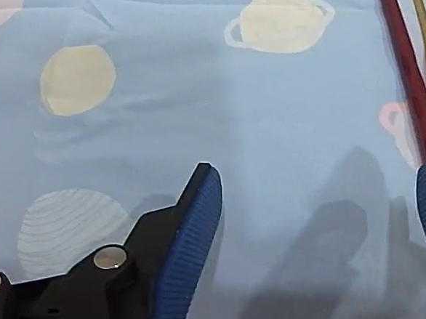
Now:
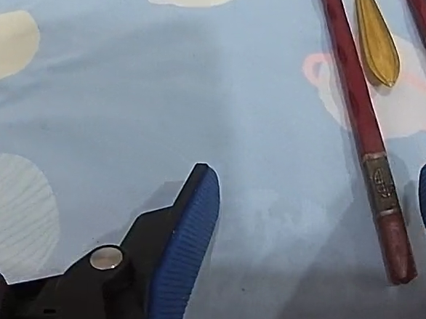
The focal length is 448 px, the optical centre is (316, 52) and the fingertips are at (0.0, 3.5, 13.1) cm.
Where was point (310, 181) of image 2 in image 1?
[385, 221]
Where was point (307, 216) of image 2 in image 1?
[383, 254]
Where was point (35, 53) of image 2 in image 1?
[111, 90]
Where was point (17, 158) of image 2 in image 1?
[97, 195]
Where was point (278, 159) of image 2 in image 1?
[357, 201]
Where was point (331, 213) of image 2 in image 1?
[404, 252]
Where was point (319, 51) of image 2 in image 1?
[394, 101]
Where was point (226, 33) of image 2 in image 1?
[306, 79]
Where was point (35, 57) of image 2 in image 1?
[112, 94]
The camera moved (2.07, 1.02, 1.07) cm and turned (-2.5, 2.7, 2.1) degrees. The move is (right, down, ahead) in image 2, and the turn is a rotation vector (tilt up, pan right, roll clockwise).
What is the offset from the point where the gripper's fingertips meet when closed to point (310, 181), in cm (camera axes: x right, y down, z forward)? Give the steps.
Same point in image 1: (385, 221)
Lens distortion: too large to triangulate
Depth ≈ 13.1 cm
Right of the camera = (x - centre x) × depth / focal length = (310 - 316) × 13.1 / 448 = -0.2 cm
Down from the camera = (y - centre y) × depth / focal length = (181 - 52) × 13.1 / 448 = 3.8 cm
From the fingertips = (right, down, depth) - fingertips = (-0.2, 3.8, 13.1) - (0.0, 3.5, 13.1) = (-0.2, 0.3, 0.0) cm
If I closed now, would that point be between the fingertips? yes
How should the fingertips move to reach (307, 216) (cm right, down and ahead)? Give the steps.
Same point in image 1: (383, 254)
Lens distortion: too large to triangulate
Depth ≈ 12.5 cm
Right of the camera ≈ -0.3 cm
Down from the camera ≈ 4.8 cm
From the fingertips = (right, down, depth) - fingertips = (-0.3, 4.8, 12.5) - (0.0, 3.5, 13.1) = (-0.3, 1.3, -0.6) cm
If I closed now, would that point be between the fingertips? maybe
